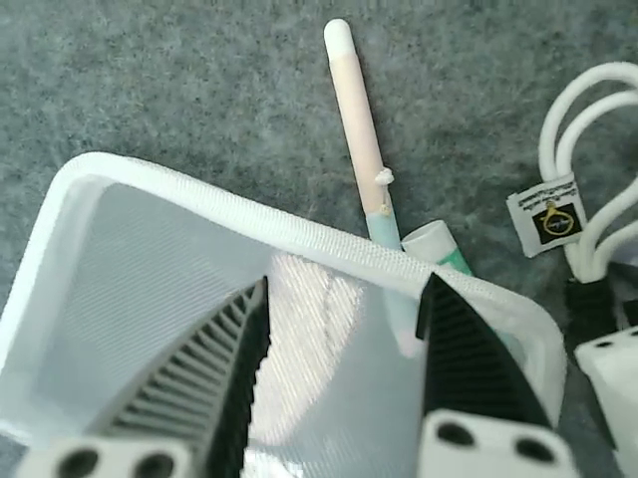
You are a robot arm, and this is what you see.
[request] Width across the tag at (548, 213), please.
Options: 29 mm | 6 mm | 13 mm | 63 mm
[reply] 29 mm
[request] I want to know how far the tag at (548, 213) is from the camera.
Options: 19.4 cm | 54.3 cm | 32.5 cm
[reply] 19.4 cm
